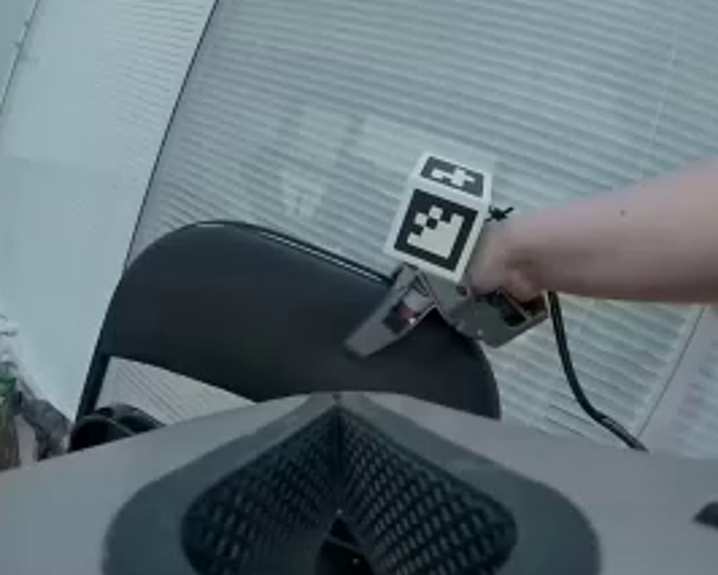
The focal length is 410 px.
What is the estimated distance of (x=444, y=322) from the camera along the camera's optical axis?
0.377m

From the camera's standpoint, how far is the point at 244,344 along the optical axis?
0.401 m

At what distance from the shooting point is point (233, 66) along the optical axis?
2.586ft

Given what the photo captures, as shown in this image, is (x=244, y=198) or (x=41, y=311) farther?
(x=41, y=311)

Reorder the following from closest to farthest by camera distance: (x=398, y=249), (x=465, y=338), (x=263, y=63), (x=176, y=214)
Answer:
(x=398, y=249) < (x=465, y=338) < (x=263, y=63) < (x=176, y=214)

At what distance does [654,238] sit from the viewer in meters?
0.244

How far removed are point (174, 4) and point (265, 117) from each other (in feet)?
1.606

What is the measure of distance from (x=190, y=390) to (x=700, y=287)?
99.4 cm

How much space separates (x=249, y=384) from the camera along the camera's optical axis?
411mm

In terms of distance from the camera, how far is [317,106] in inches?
28.73

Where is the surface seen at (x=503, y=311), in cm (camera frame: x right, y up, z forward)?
(12.0, -2.2, 33.6)

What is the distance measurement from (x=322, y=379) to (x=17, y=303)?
1.484 m

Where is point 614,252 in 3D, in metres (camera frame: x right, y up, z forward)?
(0.178, 0.019, 0.262)

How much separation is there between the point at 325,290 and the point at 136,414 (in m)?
0.270

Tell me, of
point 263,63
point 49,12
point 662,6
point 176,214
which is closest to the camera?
point 662,6

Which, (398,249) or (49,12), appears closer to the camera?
(398,249)

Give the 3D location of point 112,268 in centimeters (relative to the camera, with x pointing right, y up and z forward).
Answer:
(-65.4, 3.0, 98.0)

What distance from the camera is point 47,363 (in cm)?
118.0

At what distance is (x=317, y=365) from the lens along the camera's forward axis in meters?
0.394

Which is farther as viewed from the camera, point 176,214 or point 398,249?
point 176,214

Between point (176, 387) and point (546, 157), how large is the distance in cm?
96.0

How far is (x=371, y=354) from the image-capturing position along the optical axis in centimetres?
38.4

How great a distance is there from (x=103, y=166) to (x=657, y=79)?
1.283 metres
